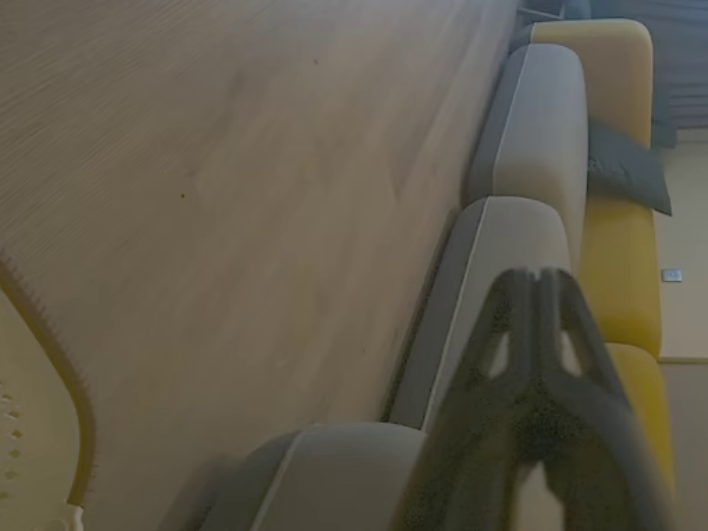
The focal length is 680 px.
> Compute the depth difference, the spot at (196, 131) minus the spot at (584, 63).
-82.8 inches
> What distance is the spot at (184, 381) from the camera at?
35.0 inches
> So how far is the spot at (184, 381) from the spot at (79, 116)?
13.0 inches
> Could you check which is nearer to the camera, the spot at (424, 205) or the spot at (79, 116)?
the spot at (79, 116)
